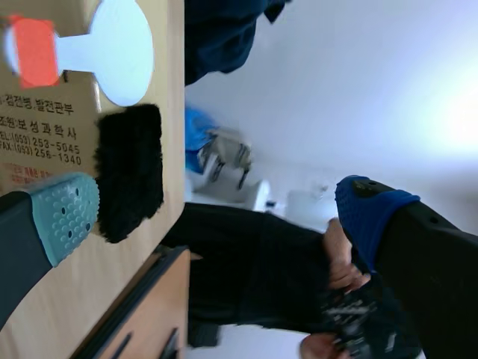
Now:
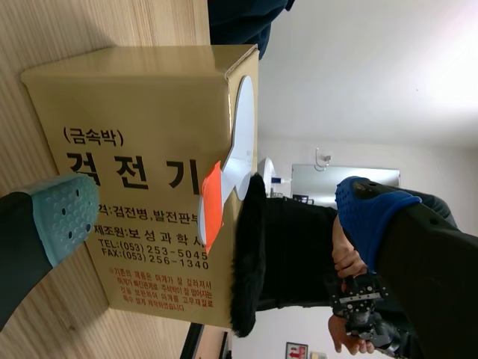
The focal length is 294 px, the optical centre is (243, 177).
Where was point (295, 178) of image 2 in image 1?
[291, 206]
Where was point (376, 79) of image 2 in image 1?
[373, 113]
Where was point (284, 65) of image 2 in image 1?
[284, 89]
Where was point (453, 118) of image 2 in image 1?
[449, 161]
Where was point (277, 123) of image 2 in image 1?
[277, 147]
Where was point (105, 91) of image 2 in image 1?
out of view
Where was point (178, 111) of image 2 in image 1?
out of view
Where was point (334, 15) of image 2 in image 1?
[332, 45]
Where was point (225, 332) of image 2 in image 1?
[174, 326]
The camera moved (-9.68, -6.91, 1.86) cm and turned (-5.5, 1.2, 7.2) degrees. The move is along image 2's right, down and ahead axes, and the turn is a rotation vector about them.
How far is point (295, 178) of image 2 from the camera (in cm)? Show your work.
Same point in image 1: (291, 206)
Lens distortion: small
Corrected for the turn = (291, 206) rotated by (5.5, -1.2, -7.2) degrees = (286, 172)
Shift in x = 286 - 295 = -9 px, too small to triangulate
Depth by eye ≈ 277.9 cm
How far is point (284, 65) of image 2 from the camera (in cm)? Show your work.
Same point in image 1: (284, 89)
Lens distortion: small
Corrected for the turn = (284, 89) rotated by (5.5, -1.2, -7.2) degrees = (266, 53)
Shift in x = 266 - 284 = -18 px
Pixels from centre = 266 - 243 = 23 px
Depth = (focal length * move right - pixels from centre * move ahead) / shift = (294 * (-9.68) - 23 * 1.86) / (-18) = (-2845.92 - 42.78) / (-18) = -2888.7 / (-18) = 160.5 cm
